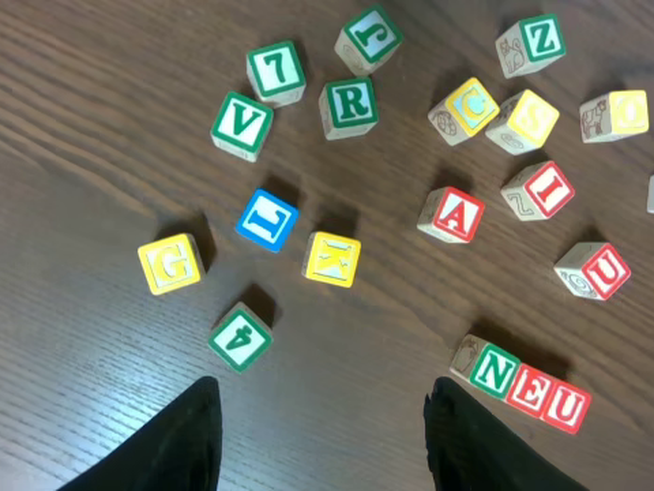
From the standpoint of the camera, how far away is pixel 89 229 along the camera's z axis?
0.28 meters

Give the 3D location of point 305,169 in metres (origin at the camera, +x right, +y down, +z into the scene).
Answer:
(-0.015, -0.052, 0.305)

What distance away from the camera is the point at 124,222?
0.935ft

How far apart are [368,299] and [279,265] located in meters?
0.07

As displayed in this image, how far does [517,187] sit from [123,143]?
10.50 inches

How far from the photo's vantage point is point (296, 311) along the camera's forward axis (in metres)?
0.30

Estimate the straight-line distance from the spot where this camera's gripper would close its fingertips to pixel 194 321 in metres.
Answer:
0.22

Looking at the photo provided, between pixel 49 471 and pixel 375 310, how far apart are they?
9.33 inches

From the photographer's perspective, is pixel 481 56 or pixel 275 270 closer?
pixel 275 270

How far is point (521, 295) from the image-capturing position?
0.33 metres

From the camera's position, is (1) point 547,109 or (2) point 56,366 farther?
(1) point 547,109

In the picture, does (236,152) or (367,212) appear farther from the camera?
(367,212)

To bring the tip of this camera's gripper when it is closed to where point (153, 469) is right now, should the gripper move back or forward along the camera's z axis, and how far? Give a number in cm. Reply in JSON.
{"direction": "back", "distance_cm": 3.6}

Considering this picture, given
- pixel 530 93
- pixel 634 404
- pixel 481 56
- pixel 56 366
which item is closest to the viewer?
pixel 56 366

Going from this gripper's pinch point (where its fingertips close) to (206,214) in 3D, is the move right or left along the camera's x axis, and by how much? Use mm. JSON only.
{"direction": "left", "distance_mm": 78}

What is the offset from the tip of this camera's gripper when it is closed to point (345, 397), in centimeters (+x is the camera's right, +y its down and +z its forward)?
(1.5, 7.3, 21.5)

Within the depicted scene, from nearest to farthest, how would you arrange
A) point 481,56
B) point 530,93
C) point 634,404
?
point 530,93 < point 481,56 < point 634,404

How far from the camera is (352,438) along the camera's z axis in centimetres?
31.1

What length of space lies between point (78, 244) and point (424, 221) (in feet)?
0.75

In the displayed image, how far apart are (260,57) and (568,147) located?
238mm

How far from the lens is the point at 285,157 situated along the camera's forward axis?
11.90 inches

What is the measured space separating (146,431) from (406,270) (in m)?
0.26

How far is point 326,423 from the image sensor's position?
0.31 m

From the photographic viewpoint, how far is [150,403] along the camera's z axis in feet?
0.95

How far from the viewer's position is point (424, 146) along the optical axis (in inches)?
12.55

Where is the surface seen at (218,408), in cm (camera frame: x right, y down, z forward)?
(-2.3, 3.5, 9.4)

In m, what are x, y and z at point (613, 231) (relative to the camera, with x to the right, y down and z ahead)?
(0.223, -0.011, 0.345)
